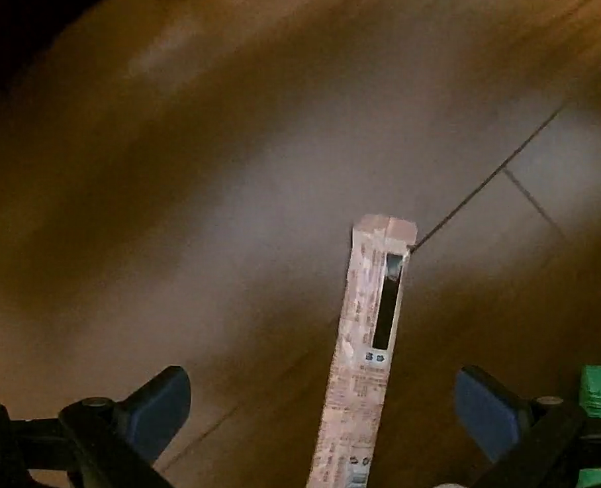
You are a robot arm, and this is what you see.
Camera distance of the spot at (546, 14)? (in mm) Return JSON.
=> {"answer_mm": 262}
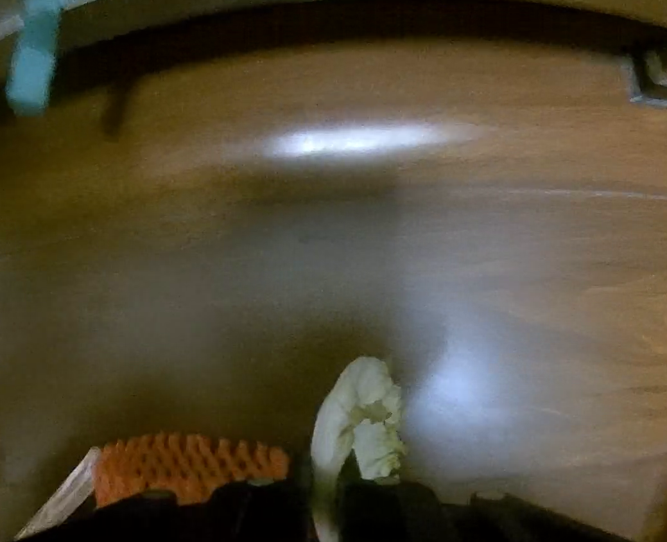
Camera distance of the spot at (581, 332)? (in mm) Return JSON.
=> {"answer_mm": 208}
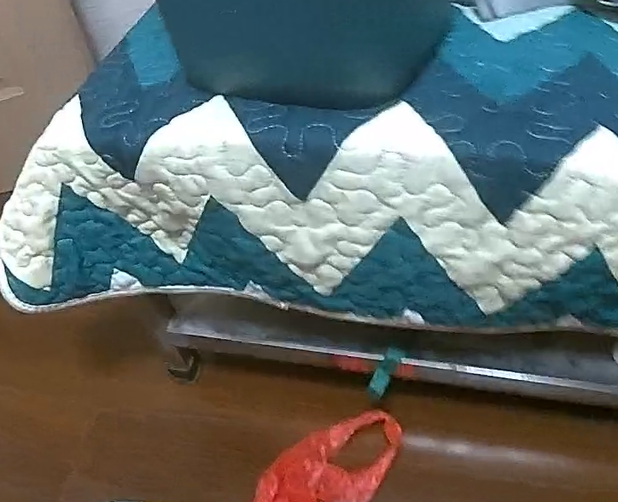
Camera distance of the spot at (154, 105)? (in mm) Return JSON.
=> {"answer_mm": 501}
